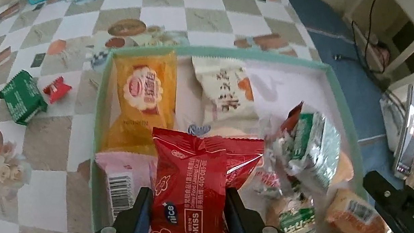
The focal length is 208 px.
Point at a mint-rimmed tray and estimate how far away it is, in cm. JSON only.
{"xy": [101, 97], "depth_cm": 18.2}
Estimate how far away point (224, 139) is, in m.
0.116
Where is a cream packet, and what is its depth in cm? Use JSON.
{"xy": [223, 92], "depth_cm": 20.3}
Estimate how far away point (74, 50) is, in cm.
23.1
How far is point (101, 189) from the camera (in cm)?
16.0
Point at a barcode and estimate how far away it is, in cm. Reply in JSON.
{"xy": [120, 181], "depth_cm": 14.8}
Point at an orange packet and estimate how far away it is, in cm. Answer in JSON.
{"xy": [145, 97], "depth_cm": 16.6}
